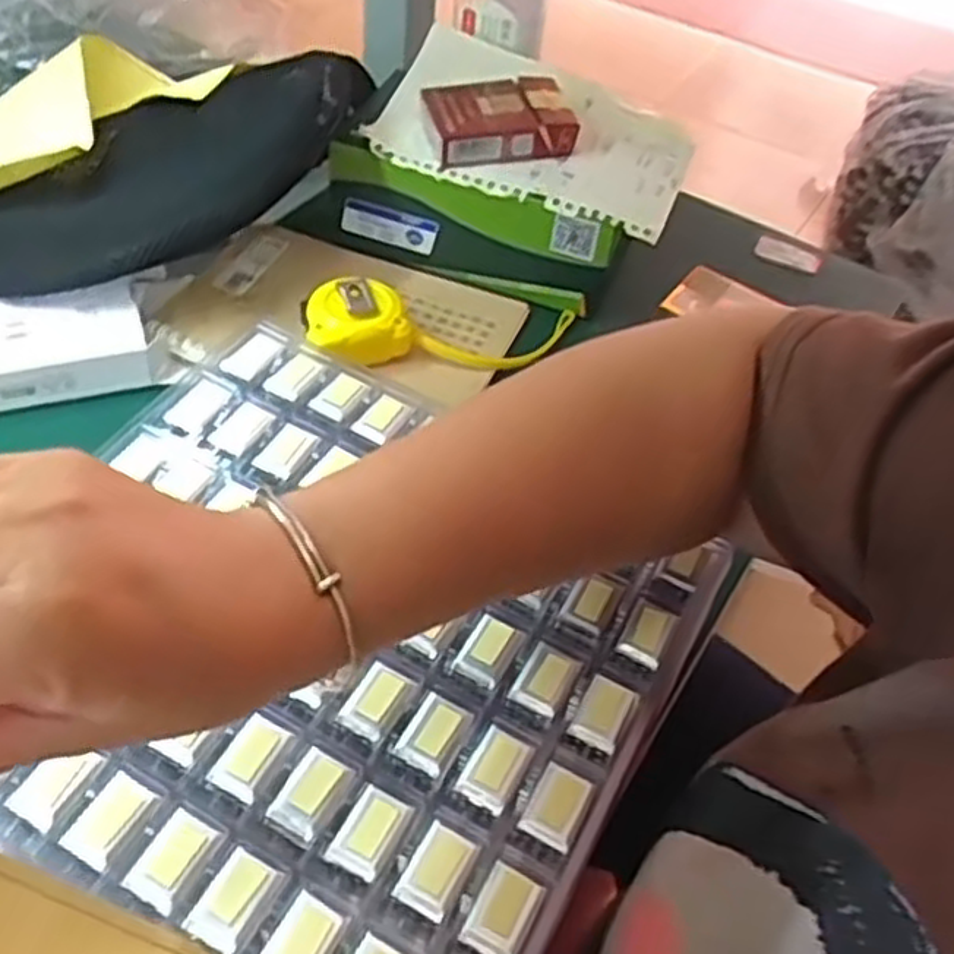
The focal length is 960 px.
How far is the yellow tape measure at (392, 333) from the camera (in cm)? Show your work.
Edge pixels: (302, 312), (551, 351)
Physical span ≈ 15.6 cm
Apparent span = sqrt((551 - 302)^2 + (351 - 312)^2) = 252 px
Depth = focal length * physical span / apparent span = 960 * 15.6 / 252 = 59.4 cm
